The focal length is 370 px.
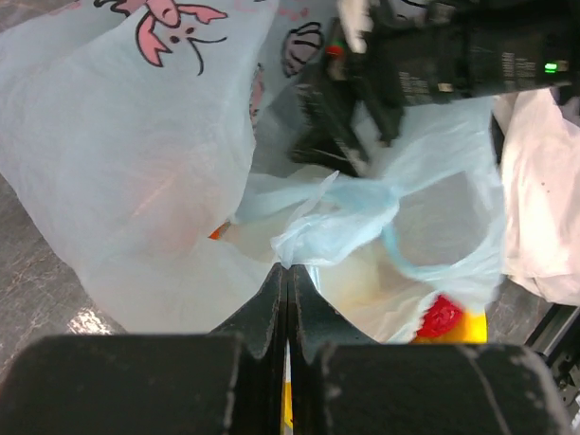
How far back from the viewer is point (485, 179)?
25.2 cm

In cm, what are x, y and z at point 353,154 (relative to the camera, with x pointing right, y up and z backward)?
(4.5, 4.5, -26.1)

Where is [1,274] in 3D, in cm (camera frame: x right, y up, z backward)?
(-21.2, -4.2, -27.0)

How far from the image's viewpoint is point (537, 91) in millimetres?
431

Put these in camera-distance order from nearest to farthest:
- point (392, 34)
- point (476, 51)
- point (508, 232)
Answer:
point (476, 51) → point (392, 34) → point (508, 232)

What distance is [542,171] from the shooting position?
460 millimetres

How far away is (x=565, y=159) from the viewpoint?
1.558 feet

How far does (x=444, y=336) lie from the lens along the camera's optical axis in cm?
33.7

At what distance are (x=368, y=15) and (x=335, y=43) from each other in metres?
0.026

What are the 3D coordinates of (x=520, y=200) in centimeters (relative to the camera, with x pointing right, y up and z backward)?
(28.6, 2.1, -45.5)

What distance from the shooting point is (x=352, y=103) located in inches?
9.69

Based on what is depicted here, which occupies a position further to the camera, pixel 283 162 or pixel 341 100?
pixel 283 162

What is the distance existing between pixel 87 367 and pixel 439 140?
0.849 feet

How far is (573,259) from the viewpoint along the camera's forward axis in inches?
19.64

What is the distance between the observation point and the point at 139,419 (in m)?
0.029

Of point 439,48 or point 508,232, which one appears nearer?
point 439,48

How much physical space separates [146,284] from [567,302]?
1.813ft

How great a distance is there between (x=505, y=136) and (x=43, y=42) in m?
0.476

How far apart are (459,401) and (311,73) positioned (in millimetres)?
223

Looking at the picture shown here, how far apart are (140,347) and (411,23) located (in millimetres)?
256

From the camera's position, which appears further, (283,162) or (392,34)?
(283,162)

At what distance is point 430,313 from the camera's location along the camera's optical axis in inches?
12.78

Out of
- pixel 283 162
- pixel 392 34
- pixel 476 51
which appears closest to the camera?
pixel 476 51
